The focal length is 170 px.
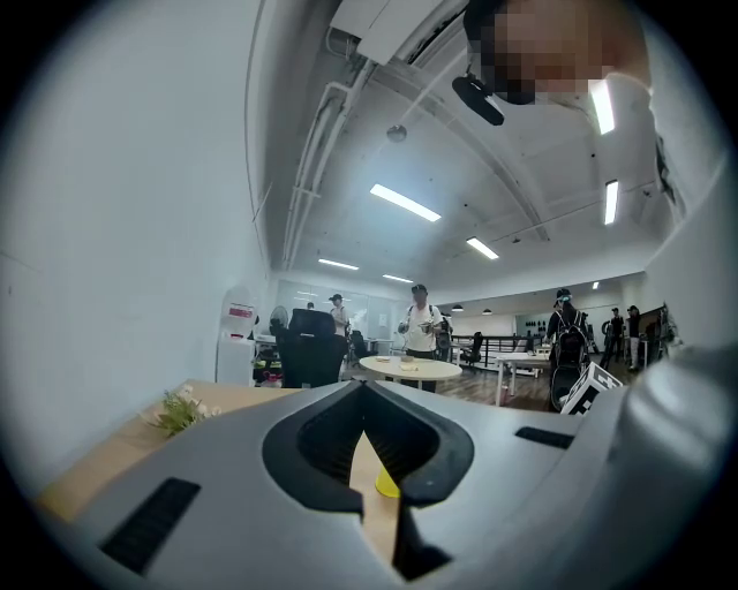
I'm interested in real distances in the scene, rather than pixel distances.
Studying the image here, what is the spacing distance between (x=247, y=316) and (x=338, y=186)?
291.5cm

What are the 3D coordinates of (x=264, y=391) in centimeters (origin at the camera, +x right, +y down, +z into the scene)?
(-42.7, 40.5, 61.6)

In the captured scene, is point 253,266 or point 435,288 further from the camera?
point 435,288

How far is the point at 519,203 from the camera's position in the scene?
2430 millimetres

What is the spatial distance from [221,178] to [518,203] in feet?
13.764

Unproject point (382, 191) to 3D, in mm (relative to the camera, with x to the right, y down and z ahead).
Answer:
(206, -1346, 2066)

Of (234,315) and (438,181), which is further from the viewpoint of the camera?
(438,181)

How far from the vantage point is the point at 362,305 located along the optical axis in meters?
5.678

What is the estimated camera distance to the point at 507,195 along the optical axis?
99.76 inches

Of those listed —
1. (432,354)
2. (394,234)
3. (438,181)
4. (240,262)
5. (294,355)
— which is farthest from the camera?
(394,234)

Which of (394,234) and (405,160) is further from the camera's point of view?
(394,234)

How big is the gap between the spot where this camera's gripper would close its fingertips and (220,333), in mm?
1636

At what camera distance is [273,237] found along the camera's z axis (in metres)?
3.997

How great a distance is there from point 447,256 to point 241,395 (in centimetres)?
613.0

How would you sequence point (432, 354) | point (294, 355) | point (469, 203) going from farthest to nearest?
point (469, 203)
point (432, 354)
point (294, 355)

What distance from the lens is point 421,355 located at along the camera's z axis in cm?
210.8

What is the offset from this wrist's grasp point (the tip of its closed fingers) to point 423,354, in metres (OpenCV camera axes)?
(0.723, 0.706, 1.988)

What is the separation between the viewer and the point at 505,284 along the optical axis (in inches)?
162.99

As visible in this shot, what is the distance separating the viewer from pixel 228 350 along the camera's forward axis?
1.165 metres

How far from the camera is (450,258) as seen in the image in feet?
18.018

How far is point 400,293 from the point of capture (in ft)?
19.769

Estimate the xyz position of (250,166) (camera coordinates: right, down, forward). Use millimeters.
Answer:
(-919, -1025, 1044)

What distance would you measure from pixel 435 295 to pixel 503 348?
9.316ft

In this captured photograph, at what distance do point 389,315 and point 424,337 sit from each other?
3782 mm

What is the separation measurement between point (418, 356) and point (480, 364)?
3.540 metres

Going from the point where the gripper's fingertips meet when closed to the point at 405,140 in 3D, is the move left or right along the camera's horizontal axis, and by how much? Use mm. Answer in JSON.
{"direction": "right", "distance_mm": 553}

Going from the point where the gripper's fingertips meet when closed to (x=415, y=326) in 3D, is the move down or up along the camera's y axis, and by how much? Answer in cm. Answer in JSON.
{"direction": "down", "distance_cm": 34.4}
